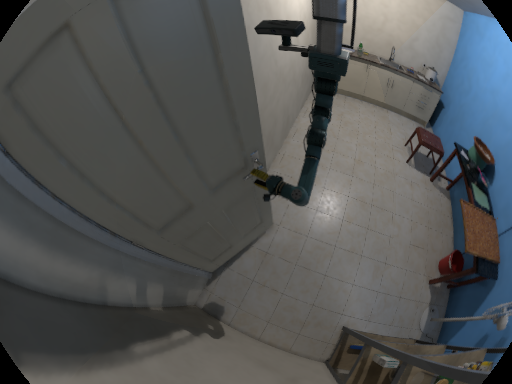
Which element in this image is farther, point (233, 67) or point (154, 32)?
point (233, 67)

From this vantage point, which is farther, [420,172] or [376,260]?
[420,172]

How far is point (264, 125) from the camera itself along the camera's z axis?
5.222ft

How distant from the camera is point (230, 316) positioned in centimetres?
134.3

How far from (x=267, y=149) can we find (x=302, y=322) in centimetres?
174.7

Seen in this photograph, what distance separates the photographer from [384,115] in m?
2.491

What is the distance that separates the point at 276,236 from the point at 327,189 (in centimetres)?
78.1

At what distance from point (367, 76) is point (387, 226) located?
8.443 feet

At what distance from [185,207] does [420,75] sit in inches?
164.15

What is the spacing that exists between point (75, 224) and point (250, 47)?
134.5 centimetres

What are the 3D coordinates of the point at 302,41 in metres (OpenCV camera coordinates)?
(0.617, -1.996, 1.719)

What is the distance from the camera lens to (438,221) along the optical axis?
1.413 metres

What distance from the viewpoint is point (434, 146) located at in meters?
1.462

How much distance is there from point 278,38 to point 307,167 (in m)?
1.341

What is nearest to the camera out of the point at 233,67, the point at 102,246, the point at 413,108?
the point at 233,67

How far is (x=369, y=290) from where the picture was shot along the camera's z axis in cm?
127.1

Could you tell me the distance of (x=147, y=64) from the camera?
0.317m

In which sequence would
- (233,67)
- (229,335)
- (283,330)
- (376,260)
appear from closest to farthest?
(233,67), (229,335), (283,330), (376,260)

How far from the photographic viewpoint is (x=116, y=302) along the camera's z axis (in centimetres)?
58.6

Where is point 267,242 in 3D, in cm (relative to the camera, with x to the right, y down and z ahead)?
(11.1, 48.9, 168.1)

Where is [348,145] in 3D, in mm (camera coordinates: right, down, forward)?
(1282, -644, 2190)

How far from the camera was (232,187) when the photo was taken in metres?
0.914

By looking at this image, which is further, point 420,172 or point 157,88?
point 420,172
